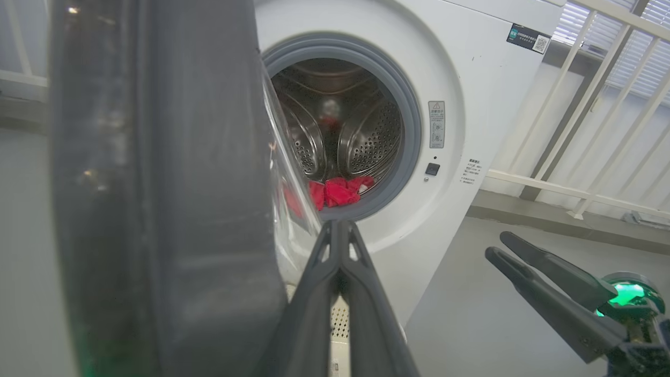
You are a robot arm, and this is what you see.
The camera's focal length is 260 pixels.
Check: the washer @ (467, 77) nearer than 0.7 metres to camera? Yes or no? yes
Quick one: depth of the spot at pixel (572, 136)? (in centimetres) It's 144.4 centimetres away.
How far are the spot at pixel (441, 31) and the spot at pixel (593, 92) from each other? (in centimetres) Somewhere around 152.6 centimetres.
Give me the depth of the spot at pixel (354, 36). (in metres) Looks like 0.392 metres.
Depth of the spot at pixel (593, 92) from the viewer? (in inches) Looks like 51.1 inches.
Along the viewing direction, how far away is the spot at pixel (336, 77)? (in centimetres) Somewhere near 73.5 centimetres.
